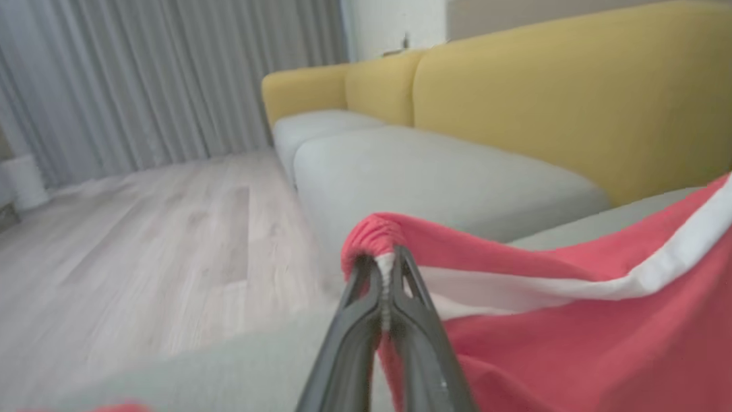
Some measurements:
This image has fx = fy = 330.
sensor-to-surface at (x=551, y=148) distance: 33.4 inches
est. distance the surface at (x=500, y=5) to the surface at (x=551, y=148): 33.6 inches
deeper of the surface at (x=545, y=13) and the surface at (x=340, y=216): The surface at (x=545, y=13)
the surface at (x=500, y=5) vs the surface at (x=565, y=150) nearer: The surface at (x=565, y=150)
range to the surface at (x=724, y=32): 22.5 inches
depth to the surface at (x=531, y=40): 35.2 inches
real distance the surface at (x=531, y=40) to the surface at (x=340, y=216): 28.0 inches
